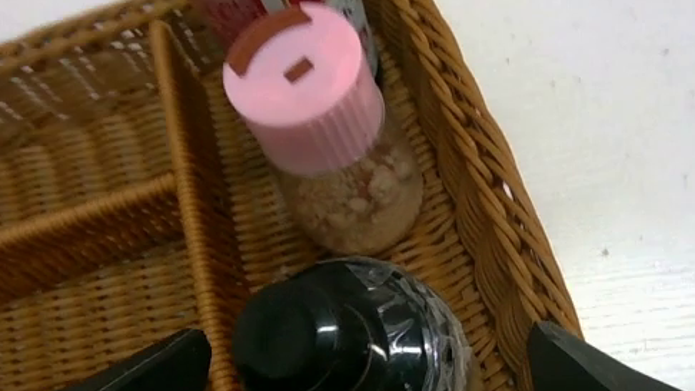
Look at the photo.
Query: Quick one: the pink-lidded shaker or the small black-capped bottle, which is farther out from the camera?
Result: The pink-lidded shaker
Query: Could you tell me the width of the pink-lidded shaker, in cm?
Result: 4.5 centimeters
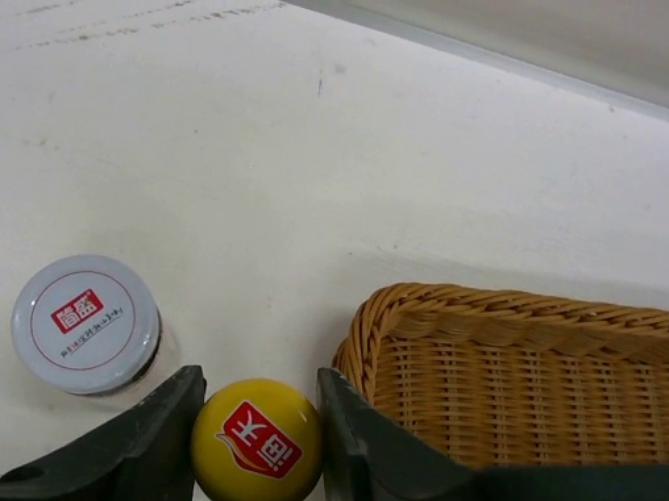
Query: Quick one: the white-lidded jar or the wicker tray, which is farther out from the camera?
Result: The wicker tray
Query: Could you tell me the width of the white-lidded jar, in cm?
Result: 6.0 centimeters
